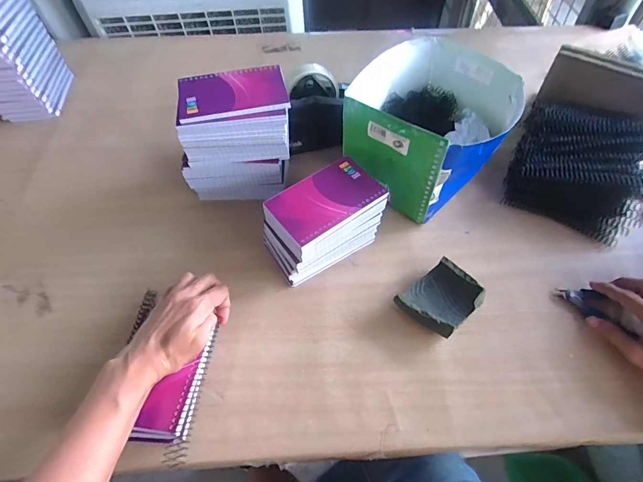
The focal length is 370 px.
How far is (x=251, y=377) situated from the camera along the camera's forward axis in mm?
429

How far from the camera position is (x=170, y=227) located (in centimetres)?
58.3

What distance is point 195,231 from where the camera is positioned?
1.921 feet

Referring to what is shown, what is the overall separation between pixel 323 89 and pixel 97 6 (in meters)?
0.629

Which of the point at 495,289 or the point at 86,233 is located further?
the point at 86,233

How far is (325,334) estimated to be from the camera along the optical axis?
0.452 metres

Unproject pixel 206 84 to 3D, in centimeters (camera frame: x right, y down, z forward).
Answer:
(-14.4, -19.8, 48.0)

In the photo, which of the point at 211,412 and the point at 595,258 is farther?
the point at 595,258

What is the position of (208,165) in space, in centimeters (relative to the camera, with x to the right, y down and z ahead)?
(-15.4, -10.3, 51.7)

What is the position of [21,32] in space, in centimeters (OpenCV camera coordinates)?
(-50.2, -35.1, 65.0)

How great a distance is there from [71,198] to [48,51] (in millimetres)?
329

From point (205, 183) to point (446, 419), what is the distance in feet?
1.427

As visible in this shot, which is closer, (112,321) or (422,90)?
(112,321)

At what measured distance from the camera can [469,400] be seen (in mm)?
403

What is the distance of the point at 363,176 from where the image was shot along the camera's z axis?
1.541 feet

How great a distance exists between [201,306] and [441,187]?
1.067 ft

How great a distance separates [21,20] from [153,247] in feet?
1.558

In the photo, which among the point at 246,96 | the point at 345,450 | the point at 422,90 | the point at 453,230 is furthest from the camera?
the point at 422,90

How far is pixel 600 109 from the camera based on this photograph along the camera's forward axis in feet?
1.899

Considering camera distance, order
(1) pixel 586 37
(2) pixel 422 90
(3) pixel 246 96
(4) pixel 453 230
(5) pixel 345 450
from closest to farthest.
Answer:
(5) pixel 345 450
(3) pixel 246 96
(4) pixel 453 230
(2) pixel 422 90
(1) pixel 586 37

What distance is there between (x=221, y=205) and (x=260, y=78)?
21.2 cm

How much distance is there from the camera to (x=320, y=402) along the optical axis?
0.410 metres

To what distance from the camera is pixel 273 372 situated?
0.431 m
